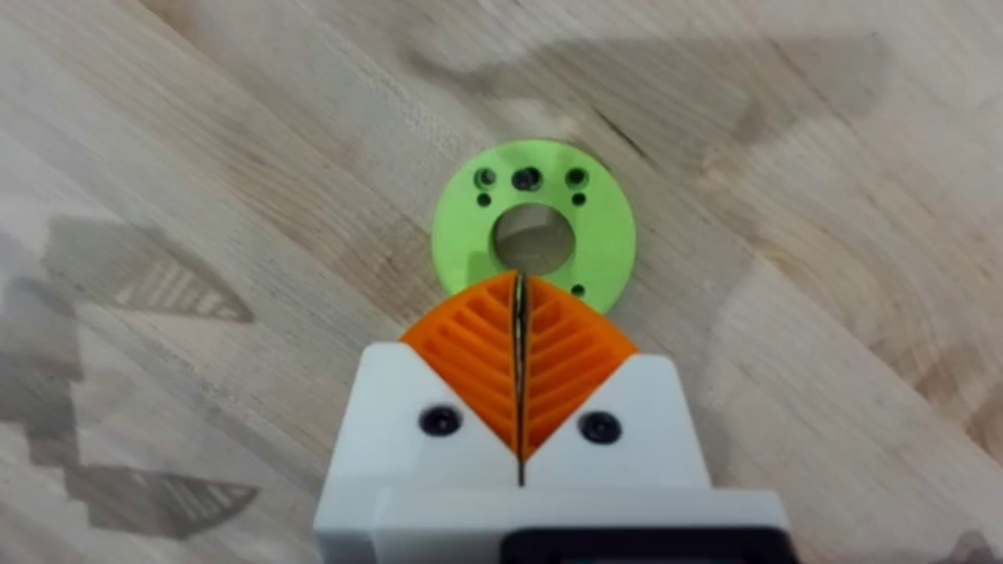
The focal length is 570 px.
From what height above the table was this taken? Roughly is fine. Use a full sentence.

The camera is 0.26 m above the table.

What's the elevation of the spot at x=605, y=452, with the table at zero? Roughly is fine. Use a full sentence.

Measured up from the table, the spot at x=605, y=452 is at 0.18 m.

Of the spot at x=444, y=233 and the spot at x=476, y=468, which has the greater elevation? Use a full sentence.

Of the spot at x=444, y=233 and the spot at x=476, y=468, the spot at x=476, y=468 is higher.

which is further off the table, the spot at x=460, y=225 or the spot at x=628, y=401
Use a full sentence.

The one that's higher is the spot at x=628, y=401.

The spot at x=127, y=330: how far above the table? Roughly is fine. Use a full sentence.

Measured up from the table, the spot at x=127, y=330 is at 0.00 m.

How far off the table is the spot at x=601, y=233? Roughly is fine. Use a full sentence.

Measured up from the table, the spot at x=601, y=233 is at 0.02 m.

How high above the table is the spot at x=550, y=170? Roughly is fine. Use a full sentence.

Measured up from the table, the spot at x=550, y=170 is at 0.02 m.

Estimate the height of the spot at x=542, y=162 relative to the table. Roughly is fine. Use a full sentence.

Relative to the table, the height of the spot at x=542, y=162 is 0.02 m.

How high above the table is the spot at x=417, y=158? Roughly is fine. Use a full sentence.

Relative to the table, the height of the spot at x=417, y=158 is 0.00 m.

